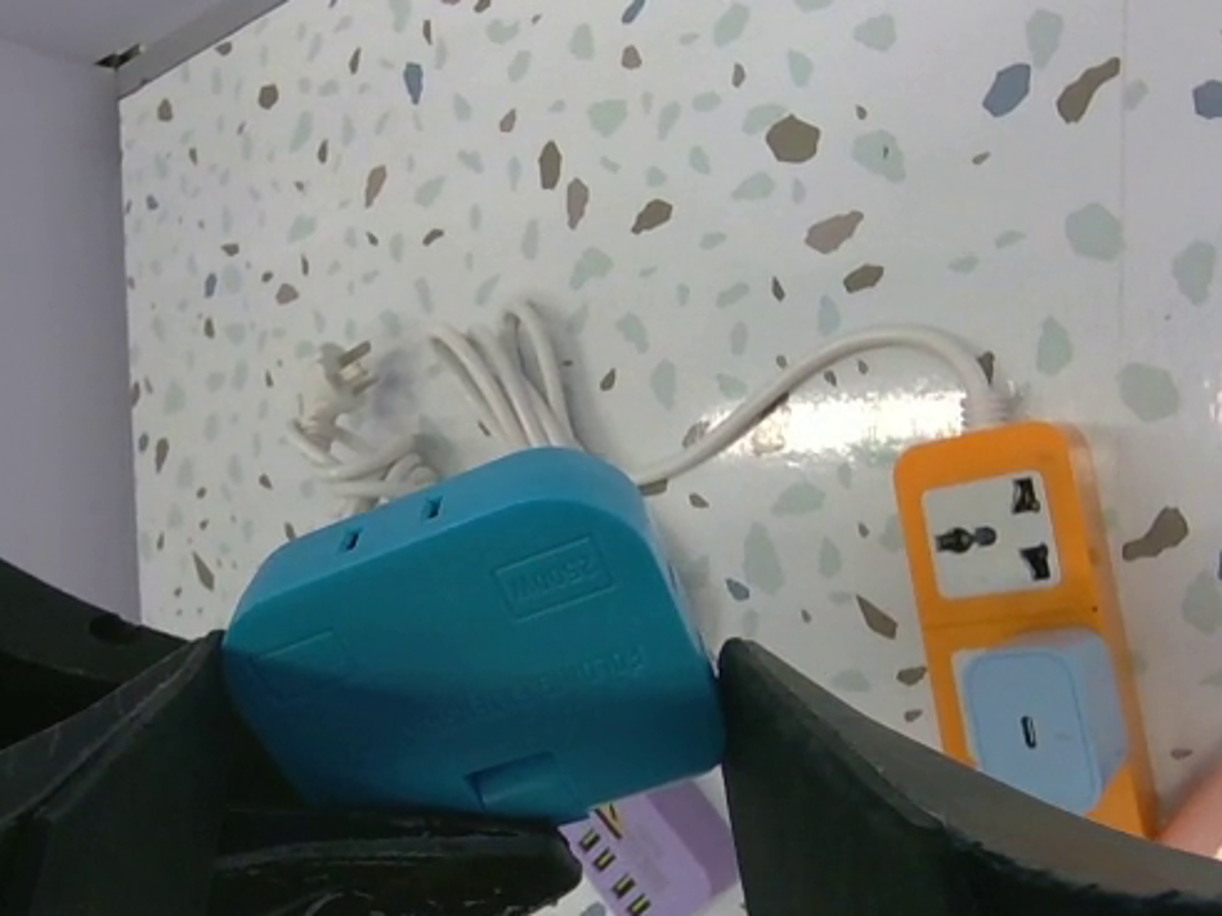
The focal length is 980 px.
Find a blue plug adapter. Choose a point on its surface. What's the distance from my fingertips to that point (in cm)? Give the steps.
Where the fingertips would meet: at (478, 665), depth: about 14.9 cm
Blue plug adapter: at (471, 645), depth: about 13.4 cm
Ahead = object depth - fingertip depth = 13.4 - 14.9 = -1.5 cm
Right of the fingertips: about -0.1 cm
Down from the fingertips: about -0.5 cm
Straight-line distance = sqrt(ahead^2 + right^2 + down^2) = sqrt((-1.5)^2 + (-0.1)^2 + (-0.5)^2) = 1.6 cm
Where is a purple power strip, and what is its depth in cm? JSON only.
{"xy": [653, 850], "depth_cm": 37.3}
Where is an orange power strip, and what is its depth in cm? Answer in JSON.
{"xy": [1006, 546], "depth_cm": 28.2}
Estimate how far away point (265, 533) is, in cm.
58.6
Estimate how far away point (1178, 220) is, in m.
0.274
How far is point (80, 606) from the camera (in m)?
0.171
